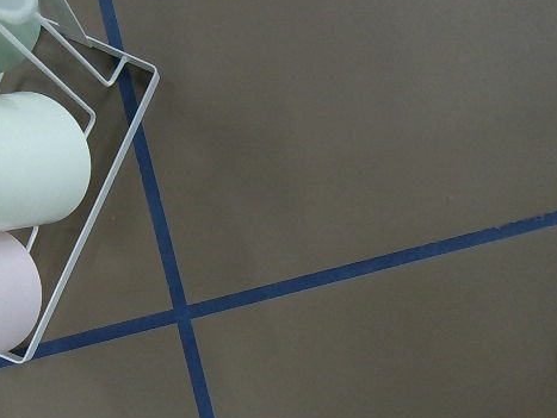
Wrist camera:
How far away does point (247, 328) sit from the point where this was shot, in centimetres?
38.7 cm
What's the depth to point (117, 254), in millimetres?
386 mm
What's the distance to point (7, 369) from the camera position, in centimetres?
36.9 cm
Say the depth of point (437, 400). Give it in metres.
0.390 m
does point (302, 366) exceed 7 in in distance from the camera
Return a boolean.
true
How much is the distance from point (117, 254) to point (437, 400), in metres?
0.247 m
